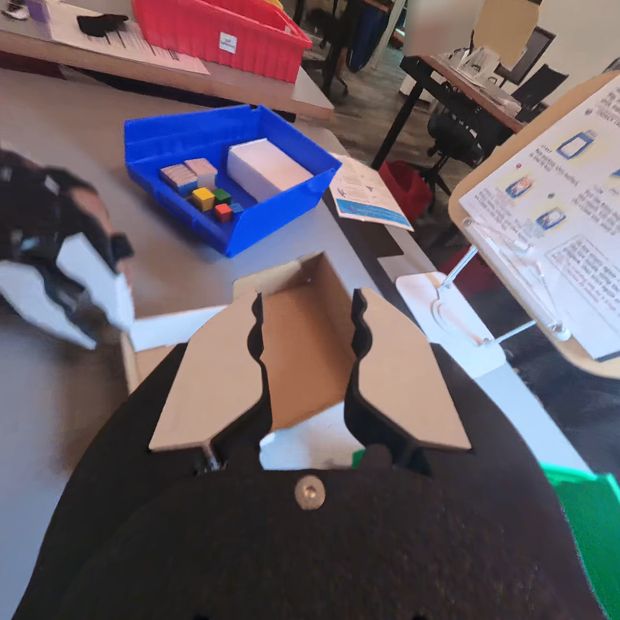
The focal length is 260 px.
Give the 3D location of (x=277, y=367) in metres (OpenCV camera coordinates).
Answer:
(-0.034, 0.061, 0.272)

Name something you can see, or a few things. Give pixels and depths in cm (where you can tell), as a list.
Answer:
- blue bin (268, 231)
- closed white box (268, 167): 49.2 cm
- grey counter (67, 134): 44.1 cm

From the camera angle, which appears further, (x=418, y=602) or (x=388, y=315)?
(x=388, y=315)

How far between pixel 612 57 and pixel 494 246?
181.48 inches

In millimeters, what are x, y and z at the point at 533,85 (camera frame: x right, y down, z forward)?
(1649, -1651, 1915)

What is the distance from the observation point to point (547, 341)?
5.072 ft

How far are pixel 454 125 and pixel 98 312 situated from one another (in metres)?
2.828

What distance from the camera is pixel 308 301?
30.2 centimetres

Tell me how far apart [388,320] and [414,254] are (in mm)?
557

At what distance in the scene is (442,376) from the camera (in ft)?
0.260

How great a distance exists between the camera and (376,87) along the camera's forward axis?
4045 millimetres

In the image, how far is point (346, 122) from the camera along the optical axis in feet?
9.474

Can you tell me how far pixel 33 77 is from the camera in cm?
48.8

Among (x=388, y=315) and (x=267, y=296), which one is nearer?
(x=388, y=315)

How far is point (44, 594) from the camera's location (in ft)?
0.135

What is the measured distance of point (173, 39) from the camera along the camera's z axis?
0.608 meters

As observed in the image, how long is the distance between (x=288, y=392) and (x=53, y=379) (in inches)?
9.21

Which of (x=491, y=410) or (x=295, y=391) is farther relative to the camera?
(x=295, y=391)
